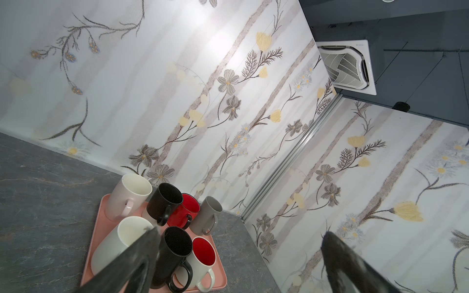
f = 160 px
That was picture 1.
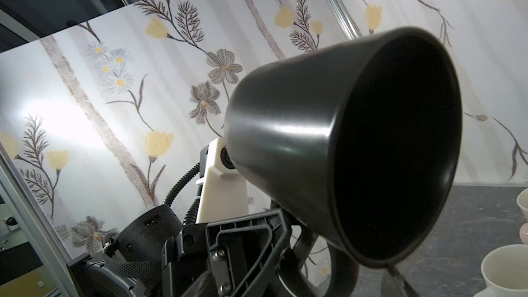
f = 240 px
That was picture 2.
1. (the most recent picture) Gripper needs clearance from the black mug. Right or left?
left
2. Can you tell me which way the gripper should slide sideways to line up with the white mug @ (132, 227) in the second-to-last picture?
left
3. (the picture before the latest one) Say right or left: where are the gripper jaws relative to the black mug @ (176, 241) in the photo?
right
